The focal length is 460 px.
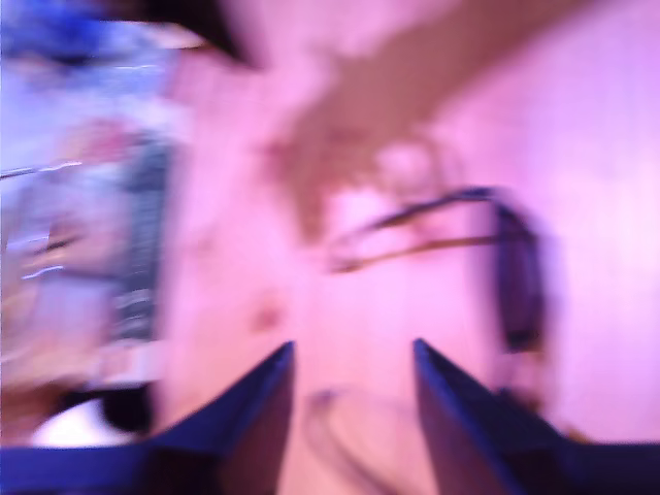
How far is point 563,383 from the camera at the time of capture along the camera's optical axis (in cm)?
21.1

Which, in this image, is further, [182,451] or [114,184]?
[114,184]

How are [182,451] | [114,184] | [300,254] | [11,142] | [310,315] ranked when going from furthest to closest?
[11,142]
[114,184]
[300,254]
[310,315]
[182,451]

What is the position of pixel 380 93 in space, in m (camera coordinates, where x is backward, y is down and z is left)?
(-0.345, -0.118, -0.032)

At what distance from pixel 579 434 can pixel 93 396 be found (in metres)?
0.450

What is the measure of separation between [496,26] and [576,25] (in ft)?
0.166

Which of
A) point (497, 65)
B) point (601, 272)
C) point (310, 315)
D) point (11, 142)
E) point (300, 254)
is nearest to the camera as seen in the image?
point (601, 272)

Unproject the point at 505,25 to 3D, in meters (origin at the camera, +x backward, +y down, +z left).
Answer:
(-0.272, -0.132, -0.098)

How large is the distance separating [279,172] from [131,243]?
7.17 inches

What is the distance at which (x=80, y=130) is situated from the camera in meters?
0.538

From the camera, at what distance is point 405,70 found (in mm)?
328

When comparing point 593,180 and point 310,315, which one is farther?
point 310,315

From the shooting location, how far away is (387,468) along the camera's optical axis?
27.4 centimetres

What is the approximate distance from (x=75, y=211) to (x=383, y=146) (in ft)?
1.069

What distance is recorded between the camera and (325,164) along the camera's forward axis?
37.9 cm

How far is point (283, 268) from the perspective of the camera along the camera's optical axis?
396mm

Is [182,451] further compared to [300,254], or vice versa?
[300,254]

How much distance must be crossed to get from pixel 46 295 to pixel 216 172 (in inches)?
8.59

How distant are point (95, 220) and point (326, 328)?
28.1 centimetres

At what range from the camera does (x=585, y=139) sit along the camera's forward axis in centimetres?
22.4

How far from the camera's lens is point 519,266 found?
23.7 cm

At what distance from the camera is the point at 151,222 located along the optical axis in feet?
1.634

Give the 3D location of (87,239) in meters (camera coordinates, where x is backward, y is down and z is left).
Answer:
(-0.464, -0.013, 0.247)
